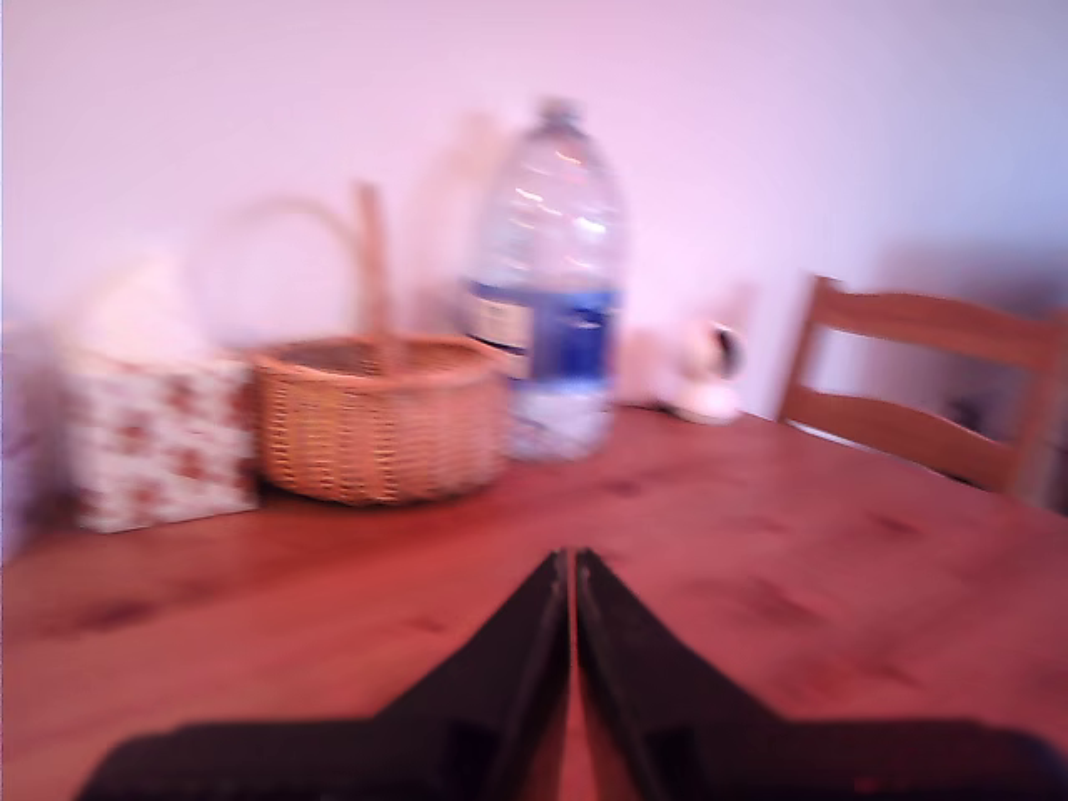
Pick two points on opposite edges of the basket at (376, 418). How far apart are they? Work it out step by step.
True size ≈ 29.9 cm
Opposite edges: (366, 185), (388, 503)
Size in the image = √((388 − 366)² + (503 − 185)²) = 319 px
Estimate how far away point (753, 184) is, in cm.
100.3
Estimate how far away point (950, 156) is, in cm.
122.1
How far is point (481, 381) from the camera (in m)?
0.653
